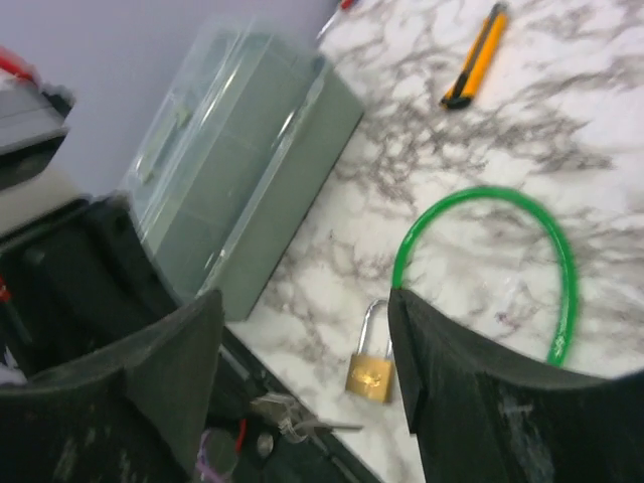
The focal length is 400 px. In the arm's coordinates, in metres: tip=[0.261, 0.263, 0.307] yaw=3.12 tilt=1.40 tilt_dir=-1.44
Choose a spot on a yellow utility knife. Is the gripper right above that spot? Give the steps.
Yellow utility knife: at (459, 96)
Going straight down, the gripper lands at: (538, 378)
Gap right in the image: about -0.003 m
Gap up in the image: about 0.327 m
Image right, in the arm's axes = (cos(yaw), sin(yaw)) = (cos(3.12), sin(3.12)) = (-1.000, 0.022)
Image up, in the arm's axes = (-sin(yaw), cos(yaw)) = (-0.022, -1.000)
Move = gap right * image right + gap up * image up = -0.003 * (-1.000, 0.022) + 0.327 * (-0.022, -1.000) = (-0.004, -0.327) m
New position = tip + move = (0.261, 0.263) + (-0.004, -0.327) = (0.257, -0.064) m
Distance to move = sqrt((-0.004)^2 + (-0.327)^2) = 0.327 m
Lined up (within 0.02 m)? 0.327 >= 0.02, so no
